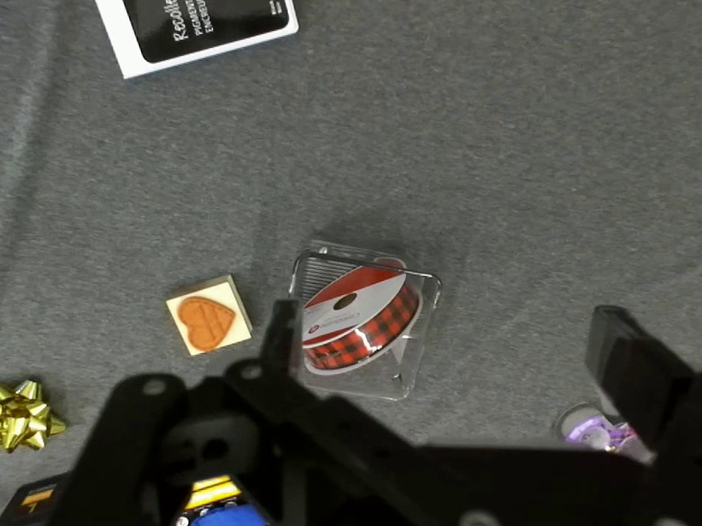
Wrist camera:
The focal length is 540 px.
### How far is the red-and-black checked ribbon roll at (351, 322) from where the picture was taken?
Depth: 35 cm.

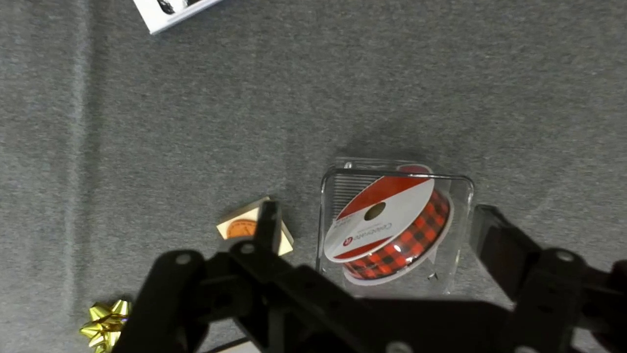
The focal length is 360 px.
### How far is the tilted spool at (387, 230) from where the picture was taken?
Depth: 23 cm.

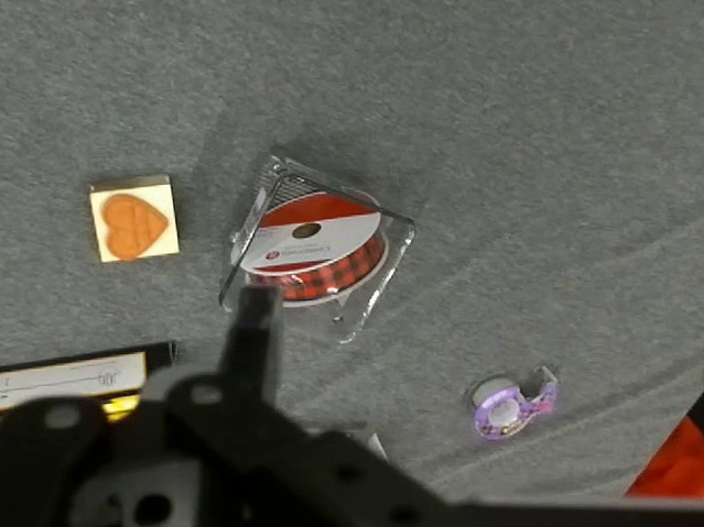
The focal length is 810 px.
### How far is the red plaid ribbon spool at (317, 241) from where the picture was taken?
Depth: 51 cm.

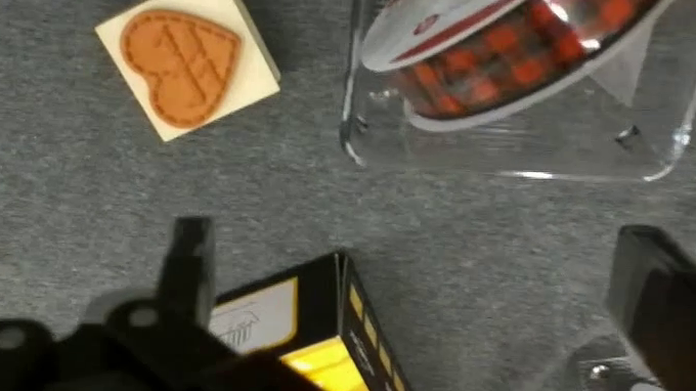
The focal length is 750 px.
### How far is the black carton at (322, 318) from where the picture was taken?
Depth: 29 cm.

